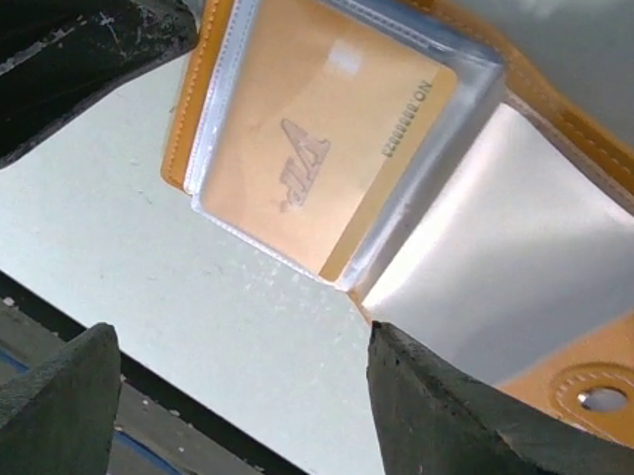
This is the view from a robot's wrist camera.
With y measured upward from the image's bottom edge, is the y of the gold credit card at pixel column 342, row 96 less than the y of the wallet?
No.
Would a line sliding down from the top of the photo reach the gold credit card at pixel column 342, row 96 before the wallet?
Yes.
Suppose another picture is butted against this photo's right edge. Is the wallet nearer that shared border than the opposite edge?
Yes.
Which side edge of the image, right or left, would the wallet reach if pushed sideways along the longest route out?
Left.
